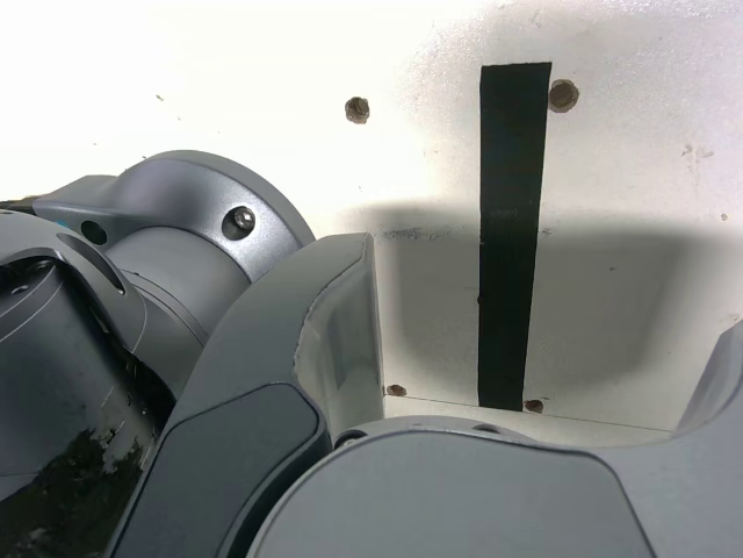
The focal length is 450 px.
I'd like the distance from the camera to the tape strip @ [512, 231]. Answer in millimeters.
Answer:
About 164 mm
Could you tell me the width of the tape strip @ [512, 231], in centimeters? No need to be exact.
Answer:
About 2 cm
